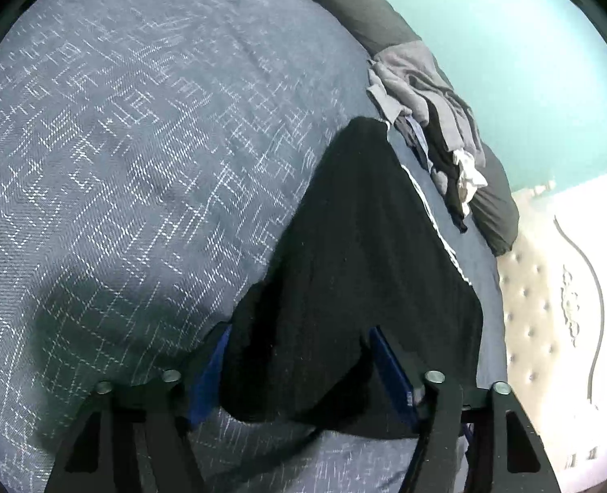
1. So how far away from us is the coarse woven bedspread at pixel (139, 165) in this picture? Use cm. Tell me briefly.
In camera coordinates, the coarse woven bedspread at pixel (139, 165) has a depth of 8.8 centimetres.
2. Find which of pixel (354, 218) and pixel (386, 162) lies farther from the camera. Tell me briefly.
Out of pixel (354, 218) and pixel (386, 162), the one further from the camera is pixel (386, 162).
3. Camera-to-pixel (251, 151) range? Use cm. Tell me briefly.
The depth of pixel (251, 151) is 13.4 centimetres.
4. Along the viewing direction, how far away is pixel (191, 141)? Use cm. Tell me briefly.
Pixel (191, 141) lies at roughly 10.8 centimetres from the camera.
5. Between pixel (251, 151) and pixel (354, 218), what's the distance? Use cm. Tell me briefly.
A straight line from pixel (251, 151) to pixel (354, 218) would be 8.6 centimetres long.
